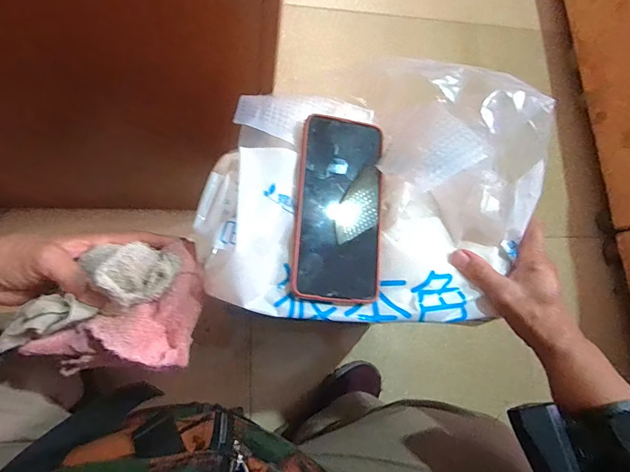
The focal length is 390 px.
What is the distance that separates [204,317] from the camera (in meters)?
0.76

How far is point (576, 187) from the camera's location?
101.2 cm

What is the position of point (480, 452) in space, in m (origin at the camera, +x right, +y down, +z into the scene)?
(0.166, 0.218, 0.397)

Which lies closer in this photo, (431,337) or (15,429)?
(15,429)

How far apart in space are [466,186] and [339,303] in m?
0.15

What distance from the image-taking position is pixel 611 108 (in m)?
0.94

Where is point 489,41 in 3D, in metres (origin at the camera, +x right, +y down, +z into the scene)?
(0.462, -0.516, 1.046)

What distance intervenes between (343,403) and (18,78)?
726 mm

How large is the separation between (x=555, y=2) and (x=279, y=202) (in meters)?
1.22

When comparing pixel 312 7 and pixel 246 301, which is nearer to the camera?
pixel 246 301

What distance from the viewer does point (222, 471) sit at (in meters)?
0.24

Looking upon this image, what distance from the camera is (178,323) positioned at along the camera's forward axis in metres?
0.34

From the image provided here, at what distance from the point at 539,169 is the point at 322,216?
0.18 m

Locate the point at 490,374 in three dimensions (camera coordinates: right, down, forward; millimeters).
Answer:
(367, 290, 826)

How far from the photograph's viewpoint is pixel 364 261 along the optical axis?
345 millimetres

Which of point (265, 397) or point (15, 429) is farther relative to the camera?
point (265, 397)

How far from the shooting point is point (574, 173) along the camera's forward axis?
1.02 meters

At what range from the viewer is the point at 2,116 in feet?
2.14

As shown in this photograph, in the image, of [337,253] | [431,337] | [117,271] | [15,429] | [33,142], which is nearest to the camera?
[117,271]

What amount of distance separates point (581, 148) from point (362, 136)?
91.4 cm

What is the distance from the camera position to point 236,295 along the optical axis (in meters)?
0.31

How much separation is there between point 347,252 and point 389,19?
2.949ft

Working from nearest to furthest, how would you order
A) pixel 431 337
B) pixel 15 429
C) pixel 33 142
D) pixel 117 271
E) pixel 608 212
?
pixel 117 271 → pixel 15 429 → pixel 33 142 → pixel 431 337 → pixel 608 212
